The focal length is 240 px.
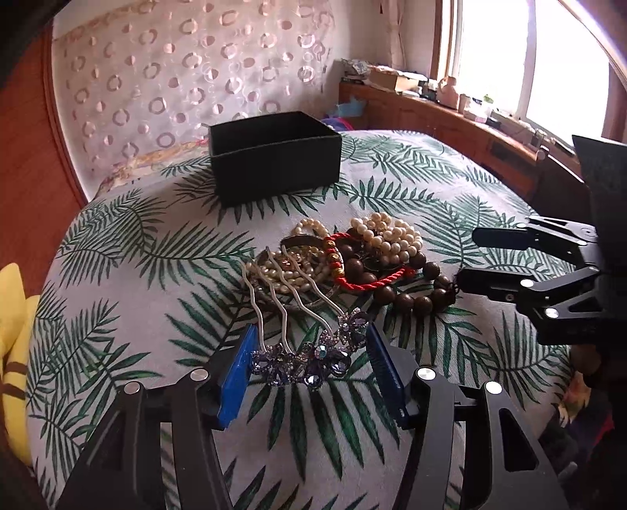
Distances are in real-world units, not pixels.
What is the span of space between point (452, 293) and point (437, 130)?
58.12 inches

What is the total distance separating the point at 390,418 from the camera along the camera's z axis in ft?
0.347

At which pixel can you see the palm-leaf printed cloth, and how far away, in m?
(450, 204), 0.238 m

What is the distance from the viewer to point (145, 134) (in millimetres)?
1376

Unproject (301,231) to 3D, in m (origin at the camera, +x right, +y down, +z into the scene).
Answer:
(-0.009, -0.030, 0.201)

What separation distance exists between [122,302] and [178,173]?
8.49 inches

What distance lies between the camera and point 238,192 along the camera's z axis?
214mm

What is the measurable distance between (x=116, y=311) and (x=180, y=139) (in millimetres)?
2026

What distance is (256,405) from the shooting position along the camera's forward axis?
111 millimetres

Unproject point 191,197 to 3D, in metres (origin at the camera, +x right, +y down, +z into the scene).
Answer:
(-0.136, -0.078, 0.239)

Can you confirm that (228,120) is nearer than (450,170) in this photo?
No

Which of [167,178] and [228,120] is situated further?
[228,120]

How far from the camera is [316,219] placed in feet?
0.689

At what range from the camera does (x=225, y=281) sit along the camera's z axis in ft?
0.540

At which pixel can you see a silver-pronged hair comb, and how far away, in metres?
(313, 353), 0.104 metres

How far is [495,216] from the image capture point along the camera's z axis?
0.757 ft

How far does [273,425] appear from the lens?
0.340 ft

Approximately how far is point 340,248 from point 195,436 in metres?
0.141

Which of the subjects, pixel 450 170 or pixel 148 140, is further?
pixel 148 140
